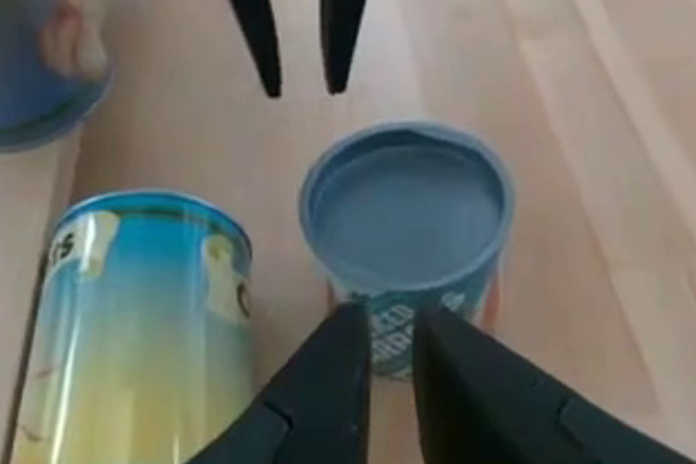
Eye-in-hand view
the blue lid at x=407, y=195 distance from viewpoint (m):
0.228
the blue lid at x=407, y=195_width (m):
0.064
